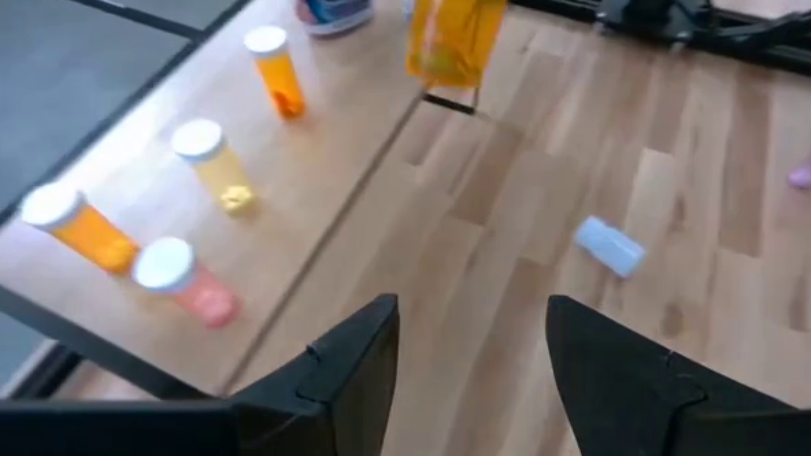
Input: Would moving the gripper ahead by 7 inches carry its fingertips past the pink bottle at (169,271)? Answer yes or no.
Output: Yes.
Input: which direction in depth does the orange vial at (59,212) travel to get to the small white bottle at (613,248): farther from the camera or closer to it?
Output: Farther.
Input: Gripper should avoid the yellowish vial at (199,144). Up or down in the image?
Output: Down.
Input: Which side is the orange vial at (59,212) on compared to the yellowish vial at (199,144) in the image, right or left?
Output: Left.
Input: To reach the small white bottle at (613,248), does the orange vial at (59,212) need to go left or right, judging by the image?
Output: Right.
